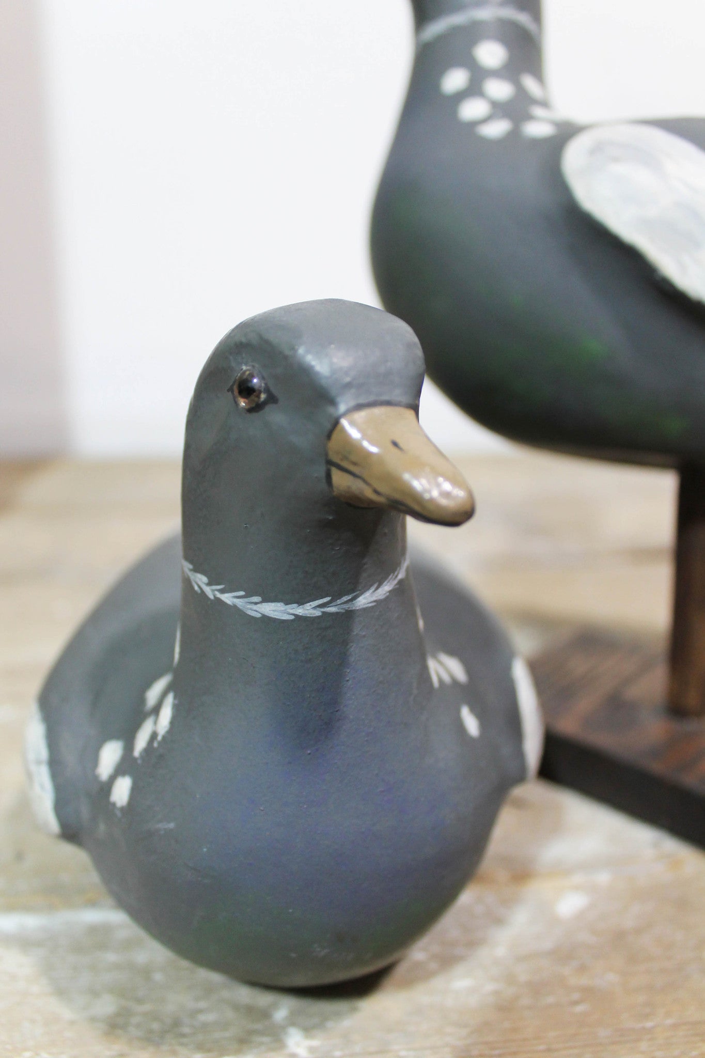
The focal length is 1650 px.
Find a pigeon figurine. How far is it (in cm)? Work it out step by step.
Position in the image: (291, 676)
Opposite edges: (254, 978), (333, 300)
Apparent size = √((333 − 254)² + (978 − 300)²) = 683 px
True size ≈ 17.0 cm
Distance = focal length × true size / apparent size = 1650 × 17.0 / 683 = 41.1 cm
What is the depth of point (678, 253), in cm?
45.4
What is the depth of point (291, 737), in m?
0.41
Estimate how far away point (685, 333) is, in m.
0.47
